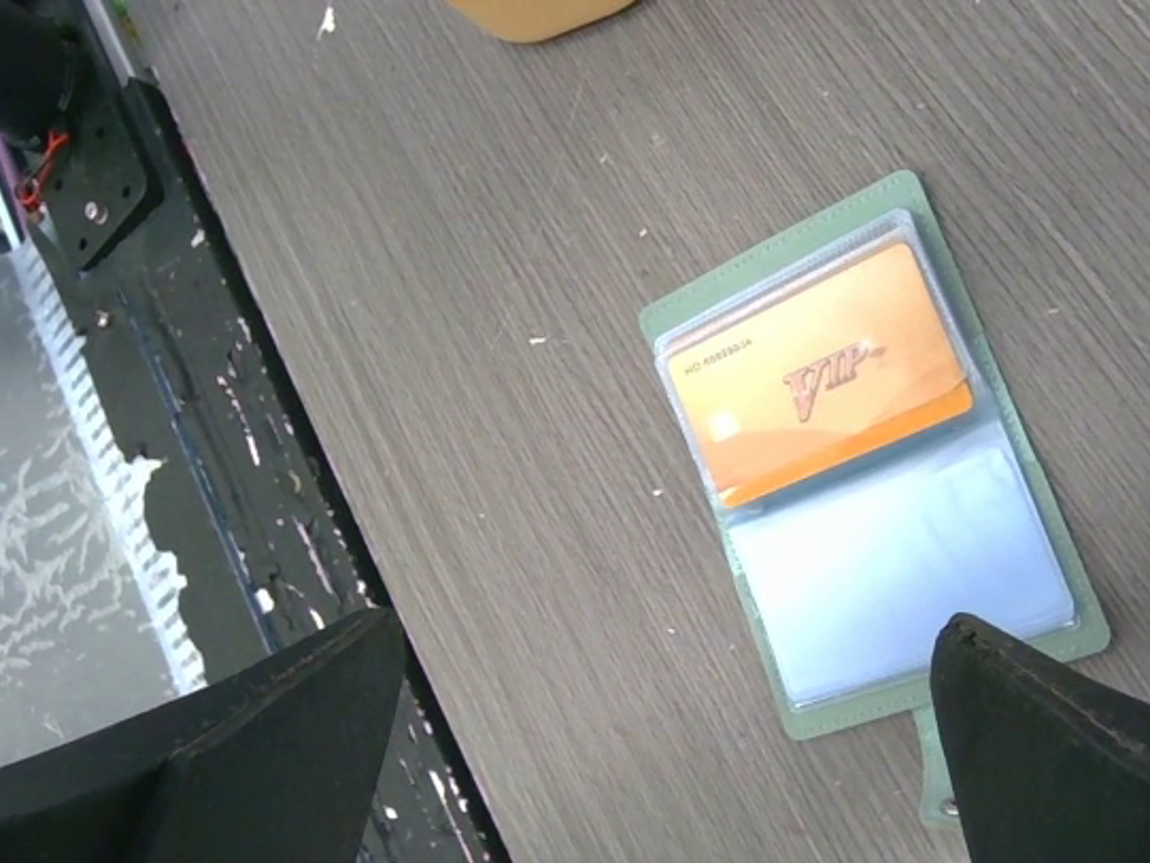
[request] What's the end-to-end length of the orange credit card located at (817, 381)?
(A) 3.3 in (B) 10.9 in (C) 6.1 in
[reply] A
[request] Is the orange credit card located at (817, 381) more than 1 in wide, edge to edge?
(A) Yes (B) No
[reply] A
[request] distance from camera to the orange credit card located at (817, 381)?
(A) 20.1 in (B) 6.3 in (C) 11.2 in (D) 3.5 in
[reply] C
